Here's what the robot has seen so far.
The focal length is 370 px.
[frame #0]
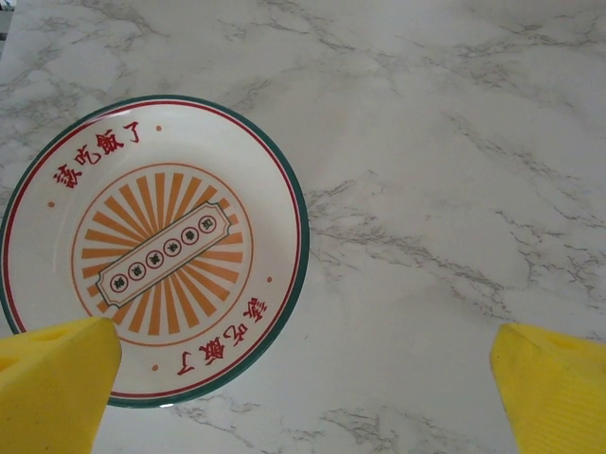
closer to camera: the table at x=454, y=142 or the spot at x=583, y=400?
The spot at x=583, y=400.
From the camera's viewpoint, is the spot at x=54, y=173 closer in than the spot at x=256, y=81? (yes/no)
Yes.
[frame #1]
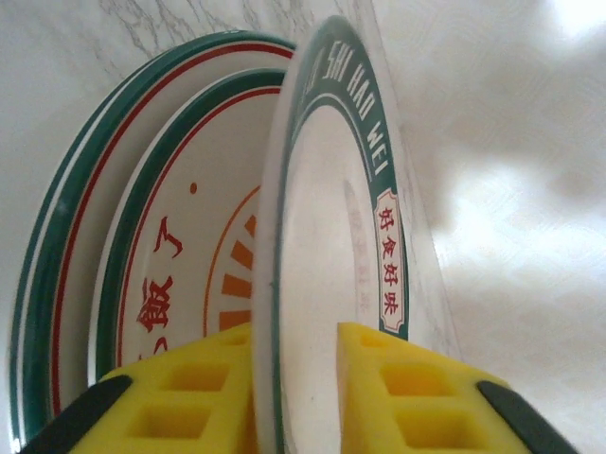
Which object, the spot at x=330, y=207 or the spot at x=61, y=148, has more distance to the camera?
The spot at x=330, y=207.
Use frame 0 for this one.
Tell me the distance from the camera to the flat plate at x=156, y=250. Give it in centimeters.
25.1 centimetres.
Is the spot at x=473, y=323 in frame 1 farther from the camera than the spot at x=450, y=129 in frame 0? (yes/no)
Yes.
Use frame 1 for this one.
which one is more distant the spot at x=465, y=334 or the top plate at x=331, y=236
The spot at x=465, y=334.
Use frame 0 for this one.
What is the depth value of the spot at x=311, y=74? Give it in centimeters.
28.8 centimetres.
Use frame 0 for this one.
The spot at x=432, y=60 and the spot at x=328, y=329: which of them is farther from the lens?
The spot at x=432, y=60.
